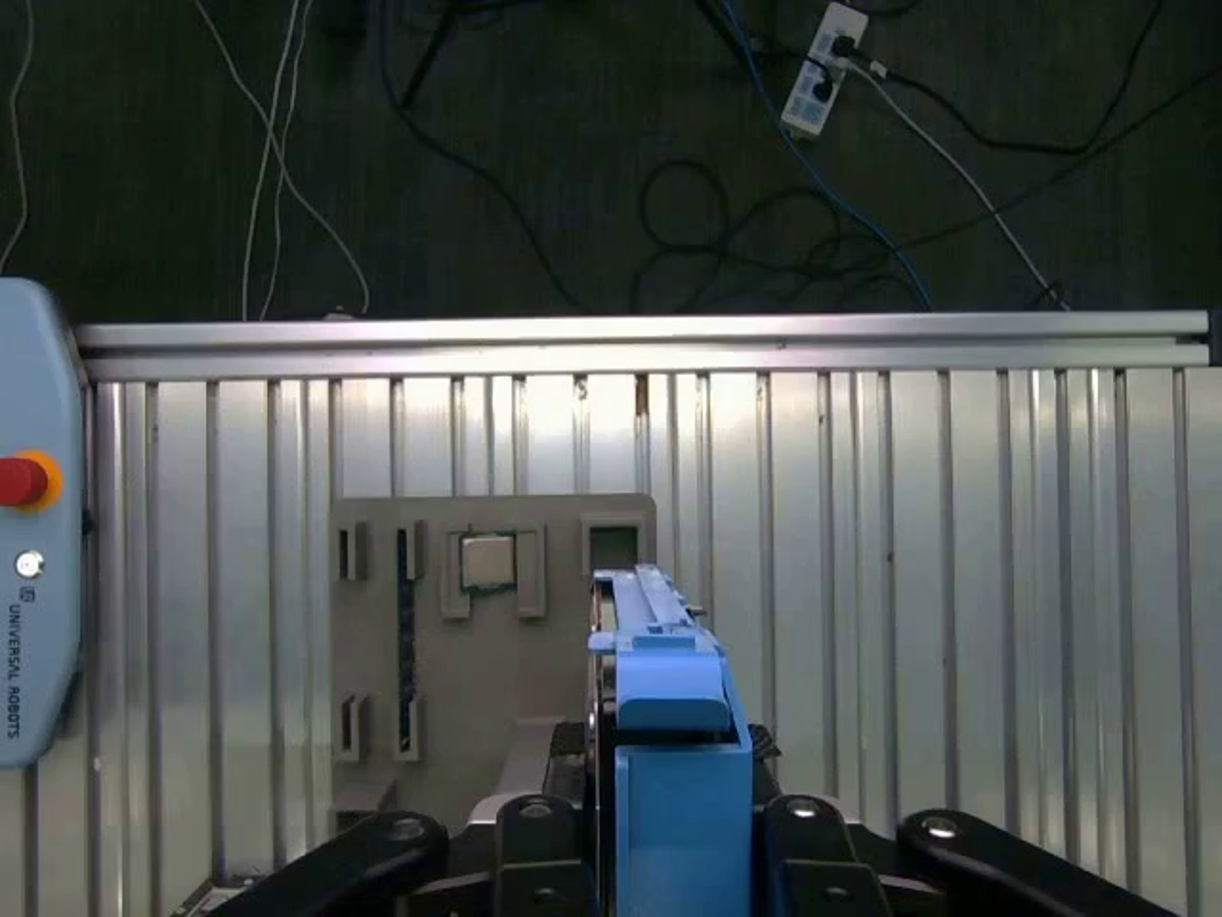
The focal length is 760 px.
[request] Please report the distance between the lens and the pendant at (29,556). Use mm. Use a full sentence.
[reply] The pendant at (29,556) has a depth from the camera of 452 millimeters.
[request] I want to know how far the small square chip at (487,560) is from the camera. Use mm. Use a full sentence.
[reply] The range from the camera to the small square chip at (487,560) is 475 millimeters.
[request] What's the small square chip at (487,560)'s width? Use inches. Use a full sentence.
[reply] The real-world width of the small square chip at (487,560) is close to 1.3 inches.
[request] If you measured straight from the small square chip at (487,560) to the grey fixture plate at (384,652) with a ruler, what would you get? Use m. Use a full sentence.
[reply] The segment joining the small square chip at (487,560) and the grey fixture plate at (384,652) has a length of 0.090 meters.
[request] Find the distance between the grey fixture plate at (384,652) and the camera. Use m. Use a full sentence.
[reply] Measured from the camera, the grey fixture plate at (384,652) is 0.481 meters away.
